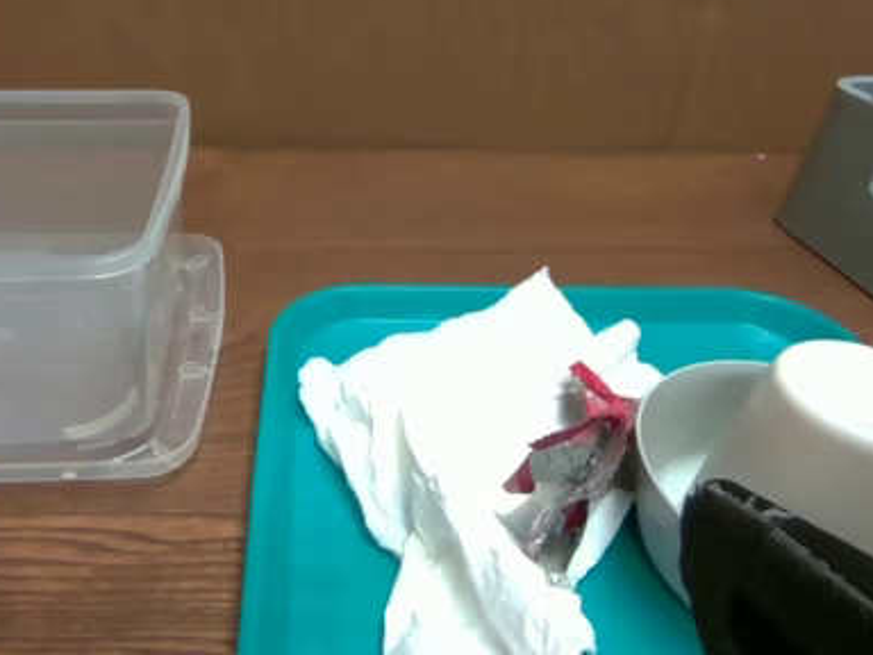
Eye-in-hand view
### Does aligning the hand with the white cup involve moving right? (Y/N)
Y.

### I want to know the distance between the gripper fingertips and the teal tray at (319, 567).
193 mm.

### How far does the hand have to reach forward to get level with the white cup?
98 mm.

